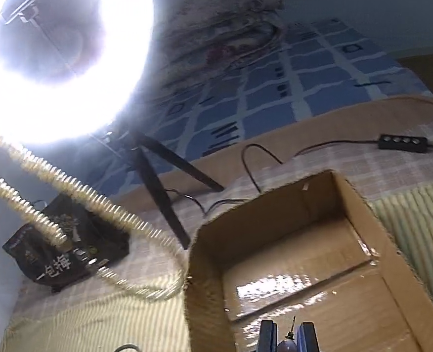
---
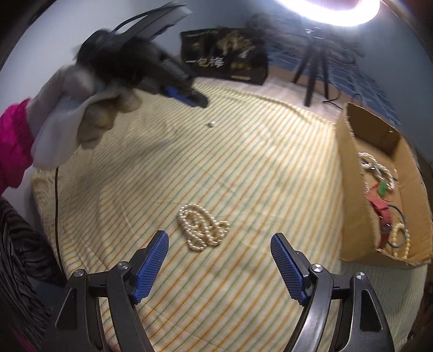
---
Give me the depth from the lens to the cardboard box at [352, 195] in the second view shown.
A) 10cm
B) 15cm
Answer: B) 15cm
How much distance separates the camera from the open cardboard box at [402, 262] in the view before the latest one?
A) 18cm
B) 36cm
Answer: A) 18cm
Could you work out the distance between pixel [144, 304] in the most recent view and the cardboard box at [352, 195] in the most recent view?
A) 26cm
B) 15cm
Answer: A) 26cm
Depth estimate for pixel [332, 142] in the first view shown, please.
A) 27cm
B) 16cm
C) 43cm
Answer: C) 43cm
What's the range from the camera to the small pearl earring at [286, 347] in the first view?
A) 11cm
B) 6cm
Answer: A) 11cm
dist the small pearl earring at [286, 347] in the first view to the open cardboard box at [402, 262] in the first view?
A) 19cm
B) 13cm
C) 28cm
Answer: B) 13cm
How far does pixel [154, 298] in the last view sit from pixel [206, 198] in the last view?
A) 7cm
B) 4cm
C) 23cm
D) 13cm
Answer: D) 13cm
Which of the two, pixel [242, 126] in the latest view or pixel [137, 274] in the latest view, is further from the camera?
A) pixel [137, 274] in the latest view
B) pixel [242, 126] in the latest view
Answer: B) pixel [242, 126] in the latest view
